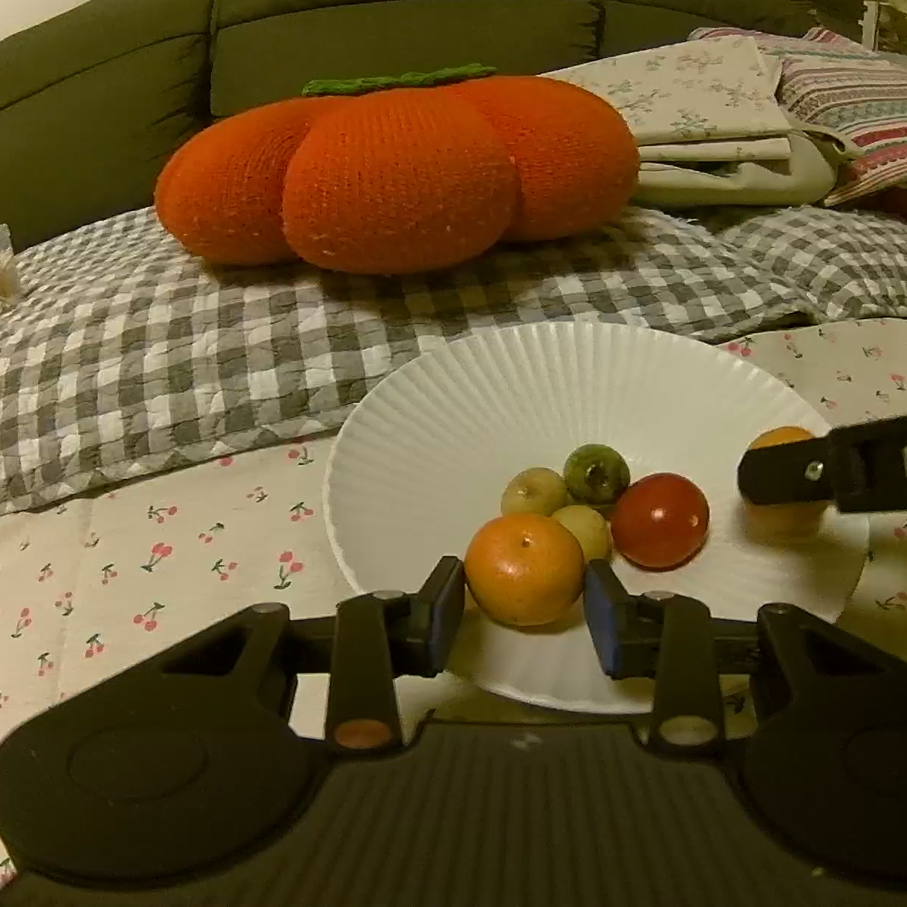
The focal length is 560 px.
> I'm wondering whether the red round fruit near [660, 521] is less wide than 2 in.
yes
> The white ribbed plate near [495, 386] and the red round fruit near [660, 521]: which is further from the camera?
the white ribbed plate
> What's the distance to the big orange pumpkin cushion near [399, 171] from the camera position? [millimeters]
about 246 mm
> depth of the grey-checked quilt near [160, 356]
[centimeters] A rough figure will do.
about 25 cm
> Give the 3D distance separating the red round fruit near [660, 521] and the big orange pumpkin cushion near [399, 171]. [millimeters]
about 203 mm
